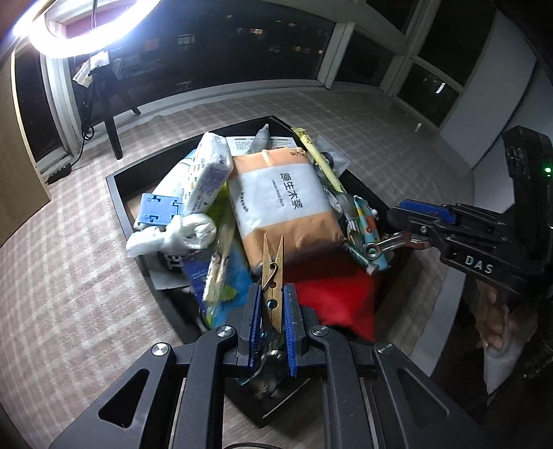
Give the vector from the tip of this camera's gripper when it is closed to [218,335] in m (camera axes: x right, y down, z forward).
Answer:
(-0.021, 0.005, -0.057)

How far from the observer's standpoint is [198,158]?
189mm

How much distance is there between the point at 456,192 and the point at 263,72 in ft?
2.514

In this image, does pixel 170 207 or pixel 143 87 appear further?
pixel 143 87

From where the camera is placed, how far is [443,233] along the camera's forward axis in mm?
138

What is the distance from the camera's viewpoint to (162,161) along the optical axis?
264 mm

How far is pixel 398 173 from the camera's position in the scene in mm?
467

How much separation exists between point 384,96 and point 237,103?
1008 millimetres

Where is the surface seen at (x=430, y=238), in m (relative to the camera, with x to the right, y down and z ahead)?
(0.133, 0.005, 0.147)

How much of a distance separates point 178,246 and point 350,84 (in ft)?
3.574

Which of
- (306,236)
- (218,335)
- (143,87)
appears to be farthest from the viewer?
(143,87)

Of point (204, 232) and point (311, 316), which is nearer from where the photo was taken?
point (311, 316)

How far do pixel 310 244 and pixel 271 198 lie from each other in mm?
54

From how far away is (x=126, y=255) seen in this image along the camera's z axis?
0.762 ft

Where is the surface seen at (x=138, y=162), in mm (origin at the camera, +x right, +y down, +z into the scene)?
(-192, -98, 244)

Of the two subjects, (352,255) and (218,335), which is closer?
(218,335)

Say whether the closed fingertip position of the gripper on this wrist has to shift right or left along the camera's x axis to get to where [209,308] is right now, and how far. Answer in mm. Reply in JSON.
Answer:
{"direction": "left", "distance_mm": 58}

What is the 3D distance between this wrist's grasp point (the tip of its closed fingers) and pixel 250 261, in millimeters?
60

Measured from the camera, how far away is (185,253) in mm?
192

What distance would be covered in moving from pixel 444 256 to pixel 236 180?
201mm

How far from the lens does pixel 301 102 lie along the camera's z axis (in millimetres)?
558

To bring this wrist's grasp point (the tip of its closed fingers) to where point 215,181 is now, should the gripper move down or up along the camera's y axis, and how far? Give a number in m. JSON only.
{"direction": "up", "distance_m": 0.081}

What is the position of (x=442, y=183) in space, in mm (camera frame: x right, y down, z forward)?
(555, -159, 528)

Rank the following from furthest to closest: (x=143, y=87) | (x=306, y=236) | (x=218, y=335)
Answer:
(x=143, y=87), (x=306, y=236), (x=218, y=335)

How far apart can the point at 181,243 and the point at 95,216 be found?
0.210 meters

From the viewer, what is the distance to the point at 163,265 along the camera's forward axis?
7.41 inches

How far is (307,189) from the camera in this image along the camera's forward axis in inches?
7.81
